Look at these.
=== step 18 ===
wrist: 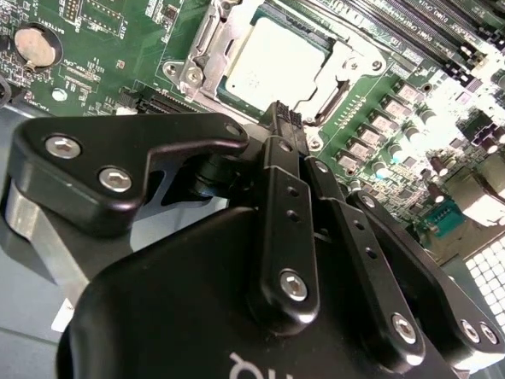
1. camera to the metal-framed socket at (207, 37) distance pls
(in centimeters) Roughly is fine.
Approx. 17 cm
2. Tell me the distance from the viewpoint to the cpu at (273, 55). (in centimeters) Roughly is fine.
Approx. 17 cm
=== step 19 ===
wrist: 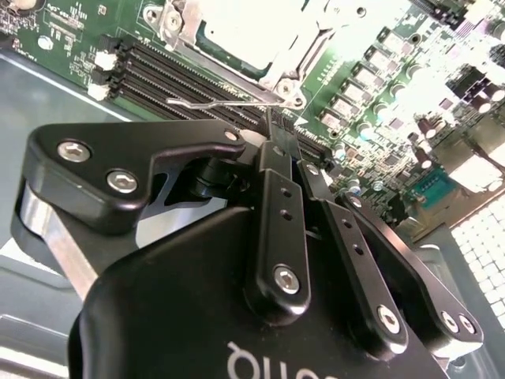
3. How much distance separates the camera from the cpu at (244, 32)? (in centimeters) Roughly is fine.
Approx. 16 cm
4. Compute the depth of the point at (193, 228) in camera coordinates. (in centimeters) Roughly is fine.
Approx. 8 cm
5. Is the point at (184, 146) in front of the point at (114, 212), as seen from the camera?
No
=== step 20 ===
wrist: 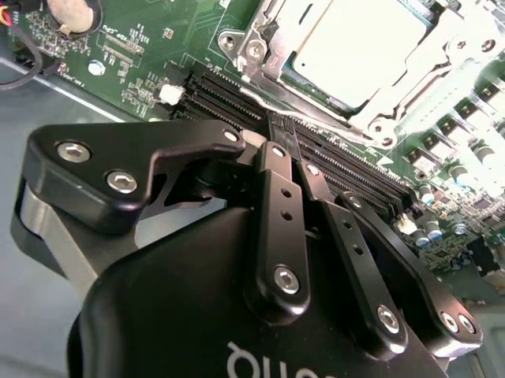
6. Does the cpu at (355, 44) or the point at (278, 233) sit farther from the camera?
The cpu at (355, 44)
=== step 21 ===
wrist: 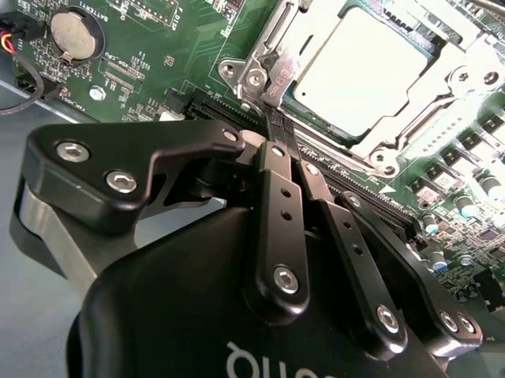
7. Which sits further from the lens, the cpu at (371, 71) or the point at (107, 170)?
The cpu at (371, 71)
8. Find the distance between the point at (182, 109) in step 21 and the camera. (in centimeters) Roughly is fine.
Approx. 14 cm
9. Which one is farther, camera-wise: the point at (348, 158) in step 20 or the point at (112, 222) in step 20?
The point at (348, 158) in step 20
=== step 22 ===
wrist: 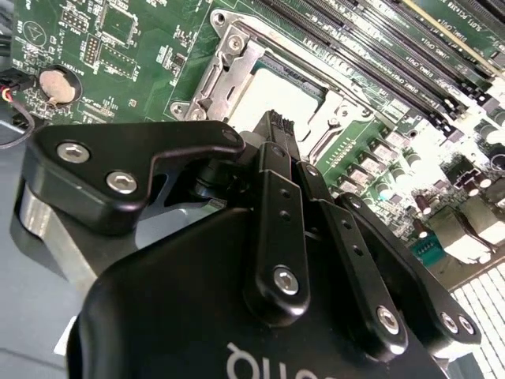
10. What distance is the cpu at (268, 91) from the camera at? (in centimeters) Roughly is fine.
Approx. 17 cm
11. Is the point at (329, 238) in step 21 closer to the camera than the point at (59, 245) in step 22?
No
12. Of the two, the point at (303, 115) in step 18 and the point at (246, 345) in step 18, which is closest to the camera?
The point at (246, 345) in step 18
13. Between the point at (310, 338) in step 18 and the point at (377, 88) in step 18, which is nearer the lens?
The point at (310, 338) in step 18
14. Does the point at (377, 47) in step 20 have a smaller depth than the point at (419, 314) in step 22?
No
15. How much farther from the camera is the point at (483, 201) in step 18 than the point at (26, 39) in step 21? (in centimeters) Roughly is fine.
6 cm
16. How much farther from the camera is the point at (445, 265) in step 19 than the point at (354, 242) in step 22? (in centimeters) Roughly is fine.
9 cm
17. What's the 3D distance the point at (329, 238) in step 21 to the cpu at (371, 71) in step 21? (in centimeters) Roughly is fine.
Approx. 7 cm
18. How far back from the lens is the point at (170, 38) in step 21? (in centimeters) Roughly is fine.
Approx. 14 cm
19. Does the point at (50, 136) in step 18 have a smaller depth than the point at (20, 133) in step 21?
Yes
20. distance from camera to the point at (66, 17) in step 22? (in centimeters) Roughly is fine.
Approx. 16 cm
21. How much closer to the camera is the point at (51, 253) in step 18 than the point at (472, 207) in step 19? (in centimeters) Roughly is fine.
11 cm
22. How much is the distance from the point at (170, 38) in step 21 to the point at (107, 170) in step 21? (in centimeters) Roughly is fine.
Approx. 9 cm
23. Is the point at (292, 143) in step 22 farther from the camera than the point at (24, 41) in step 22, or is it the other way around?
The point at (24, 41) in step 22
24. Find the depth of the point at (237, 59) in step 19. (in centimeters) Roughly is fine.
Approx. 18 cm
